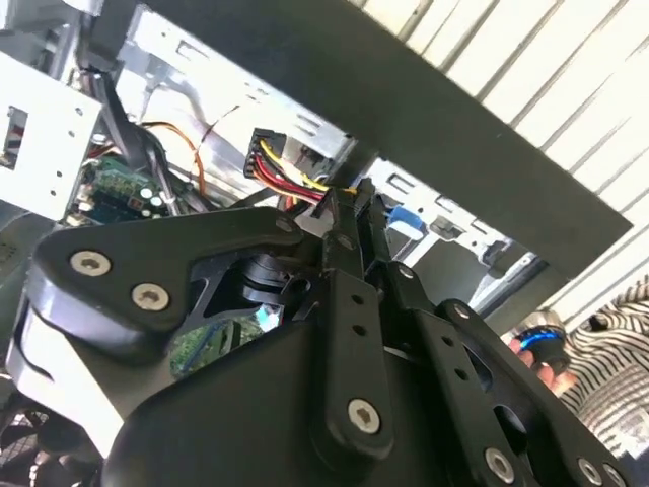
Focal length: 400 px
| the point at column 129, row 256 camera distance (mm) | 75 |
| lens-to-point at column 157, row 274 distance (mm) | 75 |
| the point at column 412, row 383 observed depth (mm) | 85 |
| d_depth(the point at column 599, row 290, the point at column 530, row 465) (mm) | 360 |
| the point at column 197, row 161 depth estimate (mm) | 306 |
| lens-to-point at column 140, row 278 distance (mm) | 72 |
